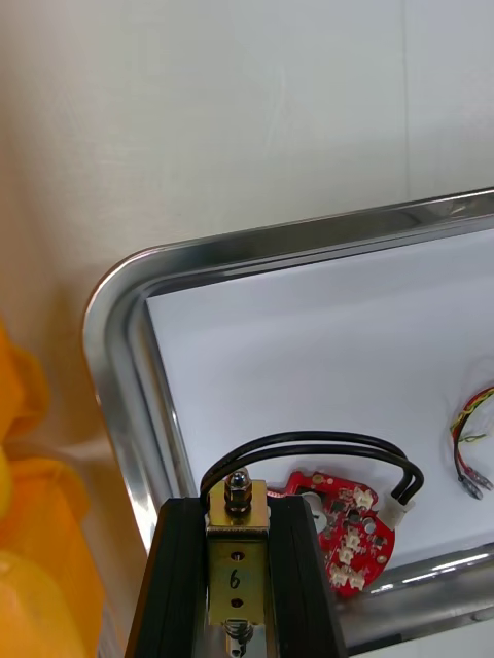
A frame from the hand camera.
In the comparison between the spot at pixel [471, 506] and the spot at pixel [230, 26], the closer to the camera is the spot at pixel [230, 26].
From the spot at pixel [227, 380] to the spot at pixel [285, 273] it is 6.2 centimetres.
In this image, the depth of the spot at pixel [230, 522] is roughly 9.3 centimetres.
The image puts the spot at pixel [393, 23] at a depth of 17.2 centimetres.
